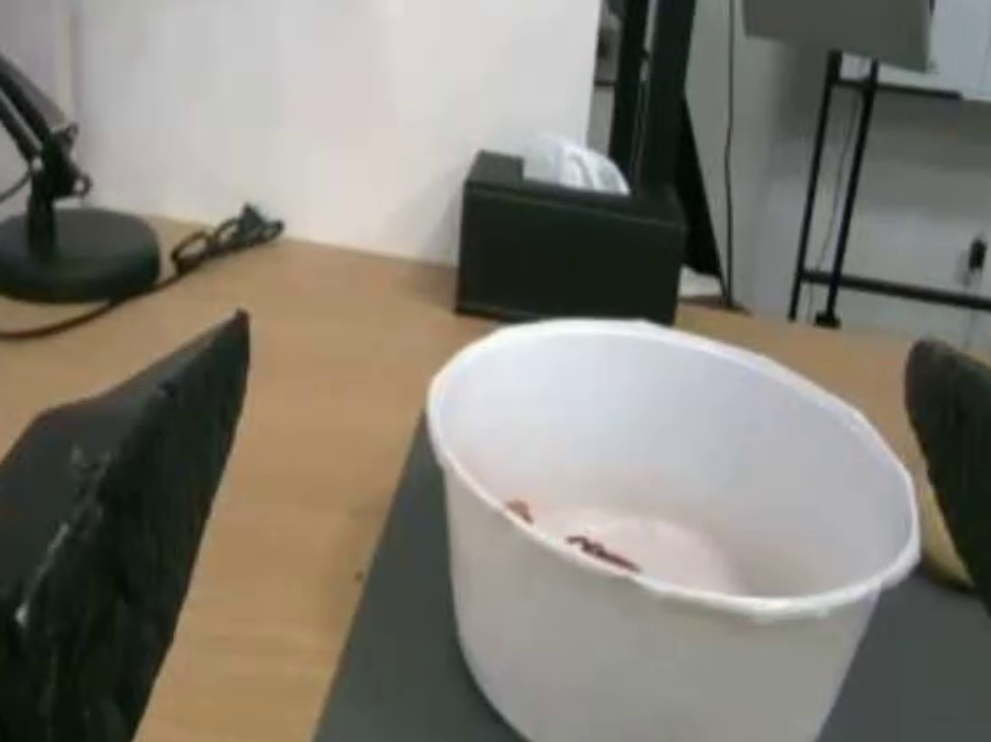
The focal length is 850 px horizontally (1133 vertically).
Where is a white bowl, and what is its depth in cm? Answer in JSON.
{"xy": [676, 678], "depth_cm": 31.5}
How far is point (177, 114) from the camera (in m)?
0.843
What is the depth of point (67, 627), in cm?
8.4
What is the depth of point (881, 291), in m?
2.898
